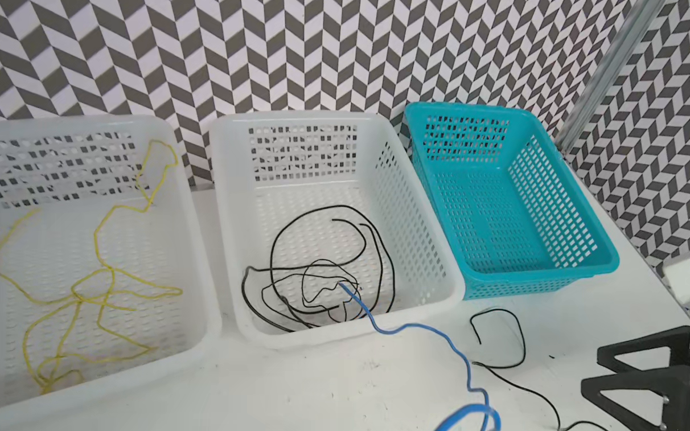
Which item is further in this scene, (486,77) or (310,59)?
(486,77)

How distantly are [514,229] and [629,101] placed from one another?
35.4 cm

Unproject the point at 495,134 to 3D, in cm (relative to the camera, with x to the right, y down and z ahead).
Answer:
(29.2, -14.1, 73.9)

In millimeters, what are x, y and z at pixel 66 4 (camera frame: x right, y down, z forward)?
(-295, -203, 508)

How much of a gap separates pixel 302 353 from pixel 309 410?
7.1 centimetres

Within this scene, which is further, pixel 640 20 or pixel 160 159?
pixel 640 20

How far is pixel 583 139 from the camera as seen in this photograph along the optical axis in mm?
846

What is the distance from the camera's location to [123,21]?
0.530 metres

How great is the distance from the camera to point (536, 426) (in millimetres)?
457

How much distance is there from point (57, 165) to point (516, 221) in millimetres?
700

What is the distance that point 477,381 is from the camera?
1.609 feet

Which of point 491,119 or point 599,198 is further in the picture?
point 599,198

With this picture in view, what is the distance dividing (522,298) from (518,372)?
0.427 ft

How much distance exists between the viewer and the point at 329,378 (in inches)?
18.59

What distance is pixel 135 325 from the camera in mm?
492

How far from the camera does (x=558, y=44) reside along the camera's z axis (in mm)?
711

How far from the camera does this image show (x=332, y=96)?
0.653 m
